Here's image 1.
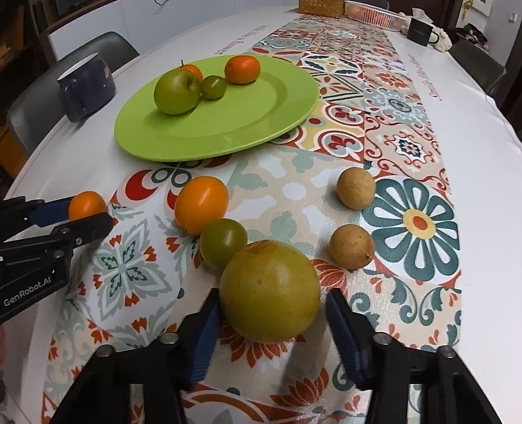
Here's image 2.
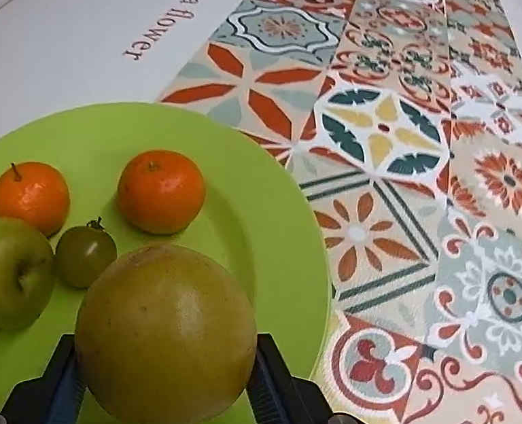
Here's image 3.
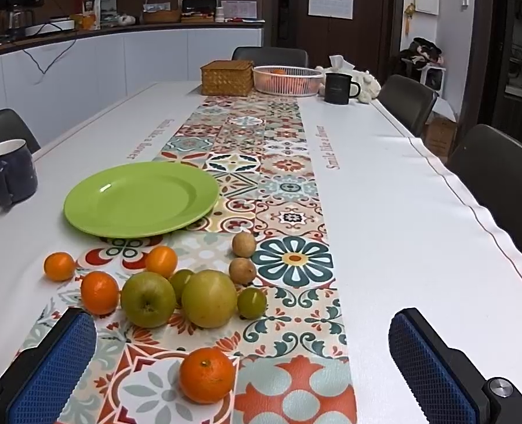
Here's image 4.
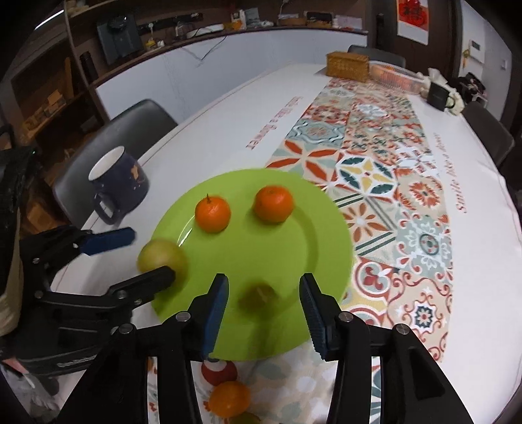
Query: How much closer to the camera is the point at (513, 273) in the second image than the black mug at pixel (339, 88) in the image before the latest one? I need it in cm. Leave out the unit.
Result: 86.8
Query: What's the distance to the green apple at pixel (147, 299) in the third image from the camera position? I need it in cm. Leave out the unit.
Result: 27.9
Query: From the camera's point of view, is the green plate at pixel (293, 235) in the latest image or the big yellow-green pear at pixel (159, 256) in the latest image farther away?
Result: green plate
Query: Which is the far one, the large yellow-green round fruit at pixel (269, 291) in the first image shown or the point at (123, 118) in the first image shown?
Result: point at (123, 118) in the first image shown
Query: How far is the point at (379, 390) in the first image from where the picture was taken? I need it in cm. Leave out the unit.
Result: 4.6
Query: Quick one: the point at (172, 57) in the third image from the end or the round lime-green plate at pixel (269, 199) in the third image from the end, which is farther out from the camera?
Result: point at (172, 57) in the third image from the end
